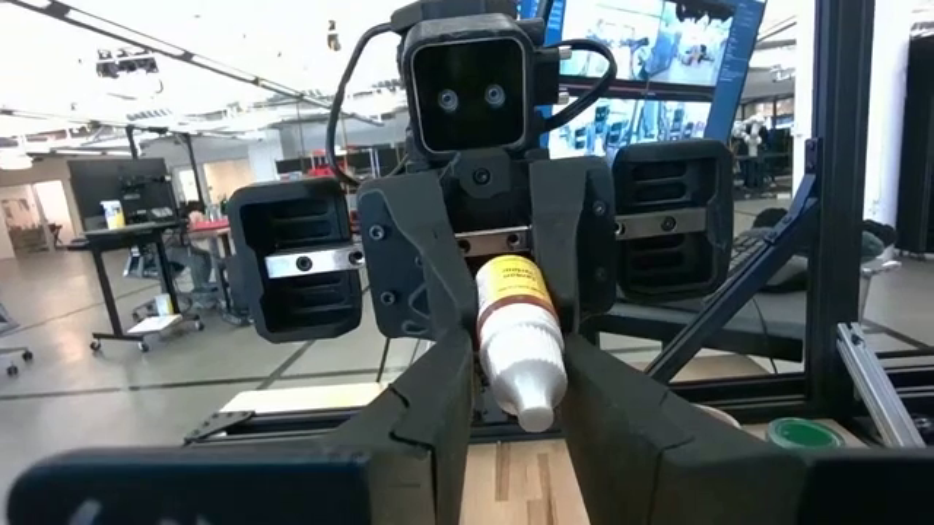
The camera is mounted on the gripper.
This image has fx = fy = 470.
[request] Give the yellow-orange label's location relative to the fingertip point as (x, y, z) in centimeters; axes follow the camera with x right, y down, z forward.
[reply] (-0.1, -1.7, -0.2)
[request] Could you estimate how far the small cylindrical bottle is from the gripper's fingertips in each direction? Please give signed x, y, z in centimeters, where the axes are x right, y down, z forward.
[reply] (-0.1, -0.9, -1.6)
